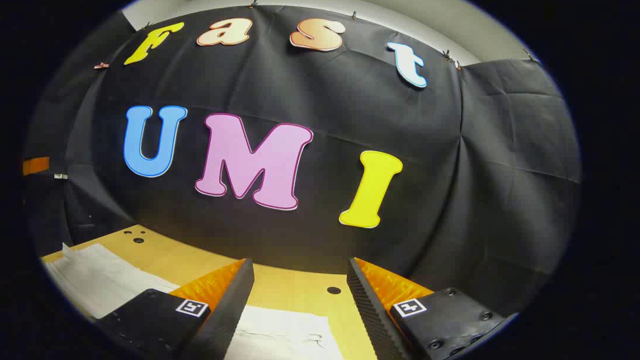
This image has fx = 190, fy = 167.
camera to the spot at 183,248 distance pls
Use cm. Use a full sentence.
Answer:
Relative to the camera, the spot at 183,248 sits at a depth of 63.2 cm.
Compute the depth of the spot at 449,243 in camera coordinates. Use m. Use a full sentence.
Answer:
In this image, the depth of the spot at 449,243 is roughly 0.655 m.
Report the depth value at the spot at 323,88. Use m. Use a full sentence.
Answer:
From where the picture was taken, the spot at 323,88 is about 0.562 m away.
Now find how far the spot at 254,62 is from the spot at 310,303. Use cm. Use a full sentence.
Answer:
The distance of the spot at 310,303 from the spot at 254,62 is about 94.9 cm.
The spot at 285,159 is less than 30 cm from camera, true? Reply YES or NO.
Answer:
NO
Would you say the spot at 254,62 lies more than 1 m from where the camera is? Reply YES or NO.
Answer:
NO
